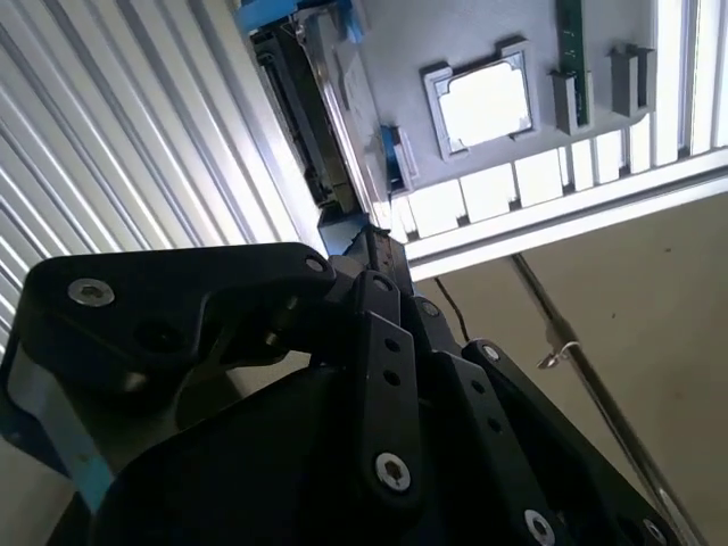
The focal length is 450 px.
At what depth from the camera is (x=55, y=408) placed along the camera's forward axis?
2.62 inches

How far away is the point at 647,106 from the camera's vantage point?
26.6cm

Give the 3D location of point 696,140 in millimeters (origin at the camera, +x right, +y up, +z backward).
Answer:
(226, 88, -301)

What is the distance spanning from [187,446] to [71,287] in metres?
0.032

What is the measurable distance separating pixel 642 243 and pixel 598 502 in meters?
1.100

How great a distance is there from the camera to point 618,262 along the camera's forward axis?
1.031 meters

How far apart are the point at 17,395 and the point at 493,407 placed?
0.274 feet

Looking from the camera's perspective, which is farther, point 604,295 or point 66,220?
point 604,295

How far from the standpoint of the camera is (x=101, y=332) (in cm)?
6.7

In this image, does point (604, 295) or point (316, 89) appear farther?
point (604, 295)

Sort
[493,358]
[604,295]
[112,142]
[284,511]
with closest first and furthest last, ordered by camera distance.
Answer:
[284,511] < [493,358] < [112,142] < [604,295]

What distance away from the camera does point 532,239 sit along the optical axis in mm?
340

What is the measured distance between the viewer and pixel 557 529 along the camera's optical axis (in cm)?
6.7

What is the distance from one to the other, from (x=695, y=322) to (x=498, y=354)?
4.076ft

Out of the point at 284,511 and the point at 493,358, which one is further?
the point at 493,358

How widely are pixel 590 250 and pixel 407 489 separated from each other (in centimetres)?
109.9

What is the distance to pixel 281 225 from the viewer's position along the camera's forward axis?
33.9 centimetres

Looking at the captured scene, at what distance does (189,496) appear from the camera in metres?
0.057

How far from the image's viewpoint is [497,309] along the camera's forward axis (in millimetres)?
1198

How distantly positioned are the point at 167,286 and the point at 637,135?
1.065 feet

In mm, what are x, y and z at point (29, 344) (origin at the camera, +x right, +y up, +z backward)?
(-50, -11, -66)

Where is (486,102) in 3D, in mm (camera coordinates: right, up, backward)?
(75, 102, -273)

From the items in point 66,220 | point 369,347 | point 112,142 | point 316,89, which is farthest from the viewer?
point 66,220
